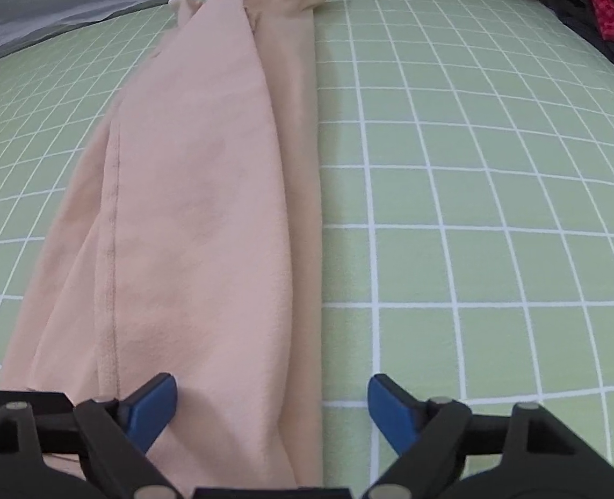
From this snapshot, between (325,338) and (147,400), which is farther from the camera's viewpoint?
(325,338)

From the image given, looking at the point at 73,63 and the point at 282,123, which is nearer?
the point at 282,123

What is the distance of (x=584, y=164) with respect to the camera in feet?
0.762

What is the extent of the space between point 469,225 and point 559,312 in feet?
0.221

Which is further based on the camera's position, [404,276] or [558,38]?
[558,38]

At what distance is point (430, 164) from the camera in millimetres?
234

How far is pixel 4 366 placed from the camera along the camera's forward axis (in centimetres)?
16.3

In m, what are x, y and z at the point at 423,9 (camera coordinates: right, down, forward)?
(0.141, -0.285, 0.398)

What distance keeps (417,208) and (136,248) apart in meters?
0.148

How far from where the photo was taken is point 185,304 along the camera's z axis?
166mm

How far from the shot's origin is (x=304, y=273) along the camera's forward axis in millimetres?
186

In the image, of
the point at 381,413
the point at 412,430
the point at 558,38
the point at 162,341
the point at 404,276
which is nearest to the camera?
the point at 412,430

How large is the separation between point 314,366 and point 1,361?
18.1 cm

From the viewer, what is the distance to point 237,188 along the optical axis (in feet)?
0.651

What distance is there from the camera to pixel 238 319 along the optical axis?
0.515 feet

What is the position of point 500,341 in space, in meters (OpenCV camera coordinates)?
(0.090, 0.040, 0.165)

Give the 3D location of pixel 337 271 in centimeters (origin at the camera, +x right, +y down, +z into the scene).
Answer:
(1.5, 1.1, 19.4)

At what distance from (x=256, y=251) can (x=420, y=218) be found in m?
0.092

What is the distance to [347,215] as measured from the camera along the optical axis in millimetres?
215

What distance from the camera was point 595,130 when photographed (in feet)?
0.837

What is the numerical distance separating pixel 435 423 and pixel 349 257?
125 millimetres

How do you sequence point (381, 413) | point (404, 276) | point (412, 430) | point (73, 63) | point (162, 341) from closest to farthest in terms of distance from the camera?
1. point (412, 430)
2. point (381, 413)
3. point (162, 341)
4. point (404, 276)
5. point (73, 63)

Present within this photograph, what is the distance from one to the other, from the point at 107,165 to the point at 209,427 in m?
0.180
